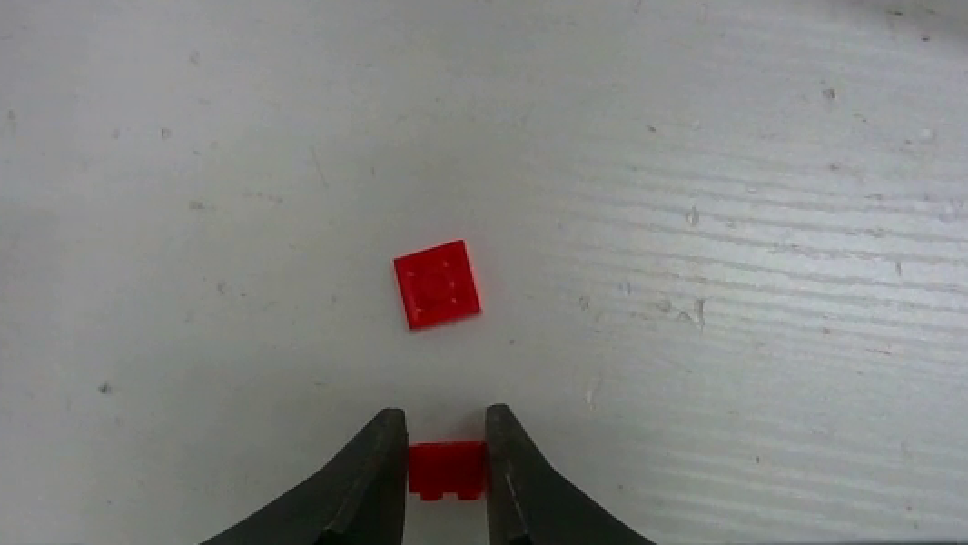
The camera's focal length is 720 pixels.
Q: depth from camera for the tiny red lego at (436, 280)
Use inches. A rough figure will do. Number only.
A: 6
